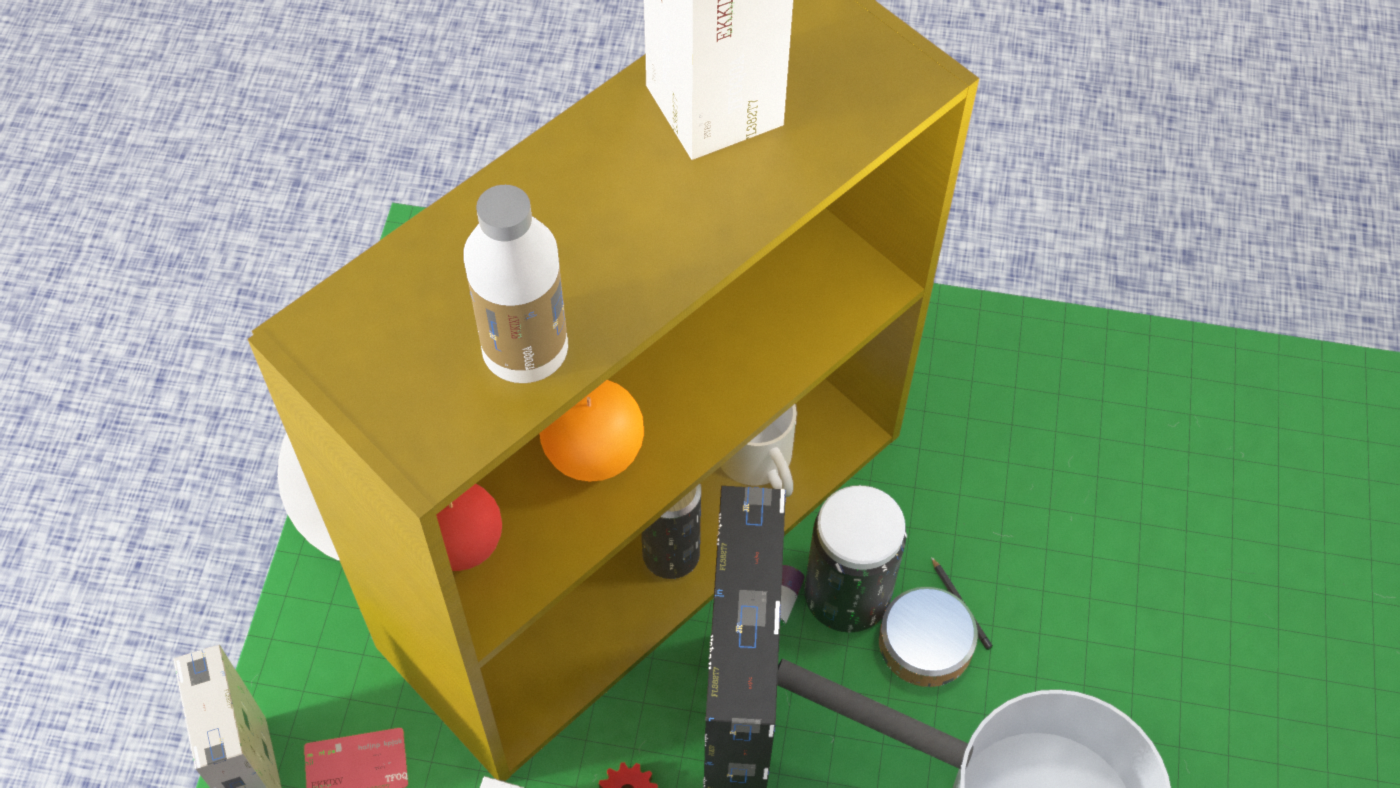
Estimate how far from the lens the spot at pixel (x=555, y=395) is. (in m) It's roughly 1.05 metres from the lens.
Estimate how far from the lens the box near (x=224, y=723) is. (in m) It's roughly 1.30 metres from the lens.
Estimate how far from the lens the pencil near (x=955, y=592) is. (in m) It's roughly 1.54 metres from the lens.
Estimate how far from the lens the spot at pixel (x=294, y=470) is. (in m) It's roughly 1.59 metres from the lens.
Estimate how far from the lens the spot at pixel (x=707, y=525) is. (in m) It's roughly 1.57 metres from the lens.
Estimate how far from the lens the card near (x=358, y=761) is. (in m) It's roughly 1.46 metres from the lens.
Is the separation between the spot at pixel (x=827, y=483) and the camera under 1 metre? Reply YES or NO. NO.
The spot at pixel (x=981, y=37) or the spot at pixel (x=1371, y=355): which one is farther away from the camera? The spot at pixel (x=981, y=37) is the more distant one.
